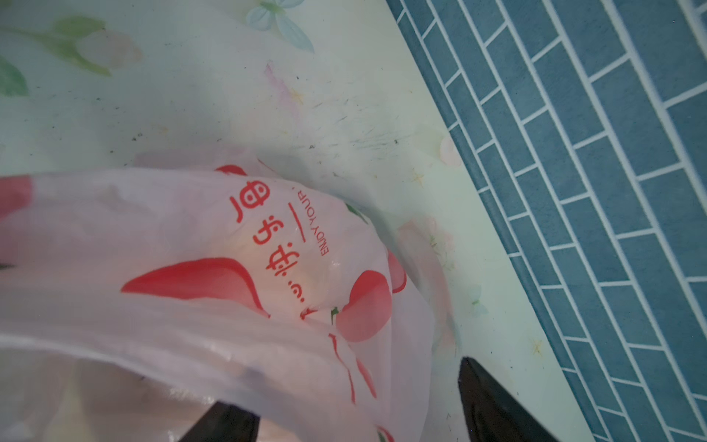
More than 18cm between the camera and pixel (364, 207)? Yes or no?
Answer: Yes
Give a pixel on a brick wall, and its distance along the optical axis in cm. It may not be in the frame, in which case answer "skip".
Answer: (593, 192), 33.8cm
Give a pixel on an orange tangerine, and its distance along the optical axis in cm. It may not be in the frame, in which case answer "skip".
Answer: skip
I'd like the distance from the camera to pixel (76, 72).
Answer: 22.2cm
